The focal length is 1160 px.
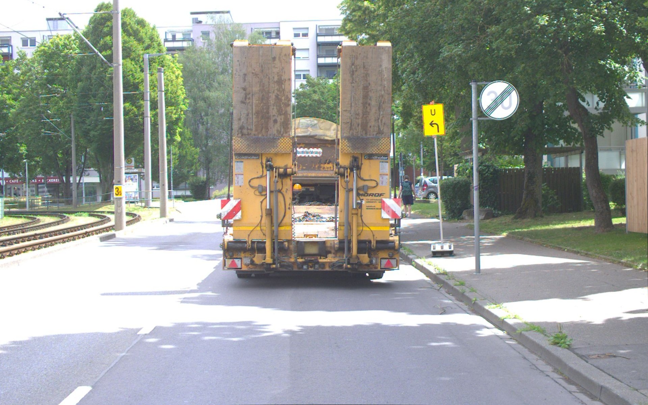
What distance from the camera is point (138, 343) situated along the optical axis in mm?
11184

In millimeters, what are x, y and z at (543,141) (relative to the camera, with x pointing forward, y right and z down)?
(33886, 6493, -1661)

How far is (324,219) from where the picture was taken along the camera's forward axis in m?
19.7

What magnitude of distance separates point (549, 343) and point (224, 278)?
28.4ft

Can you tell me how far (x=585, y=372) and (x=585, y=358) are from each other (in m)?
0.51

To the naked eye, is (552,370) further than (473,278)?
No

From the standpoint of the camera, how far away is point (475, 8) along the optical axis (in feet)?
78.7

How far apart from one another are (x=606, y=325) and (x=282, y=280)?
7608mm

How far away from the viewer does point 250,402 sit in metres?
8.08

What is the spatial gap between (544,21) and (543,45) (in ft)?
1.52

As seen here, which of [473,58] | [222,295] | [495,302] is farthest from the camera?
[473,58]

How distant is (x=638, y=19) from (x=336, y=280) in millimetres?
9057

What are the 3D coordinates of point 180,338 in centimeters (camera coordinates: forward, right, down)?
(1131, -139, 136)

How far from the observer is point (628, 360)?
9397 mm

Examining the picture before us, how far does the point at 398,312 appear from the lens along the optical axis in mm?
13943

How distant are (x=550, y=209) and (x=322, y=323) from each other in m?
22.0

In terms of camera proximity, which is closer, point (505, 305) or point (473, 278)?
point (505, 305)

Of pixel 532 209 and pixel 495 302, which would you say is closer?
pixel 495 302

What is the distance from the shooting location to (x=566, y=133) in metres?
33.0

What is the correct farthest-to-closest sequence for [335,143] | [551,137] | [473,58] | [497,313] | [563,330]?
1. [551,137]
2. [335,143]
3. [473,58]
4. [497,313]
5. [563,330]

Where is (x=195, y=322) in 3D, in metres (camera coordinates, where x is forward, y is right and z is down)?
(12.69, -1.38, 1.35)

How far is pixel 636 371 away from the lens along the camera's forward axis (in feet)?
28.9

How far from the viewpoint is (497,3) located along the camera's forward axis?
23.1m
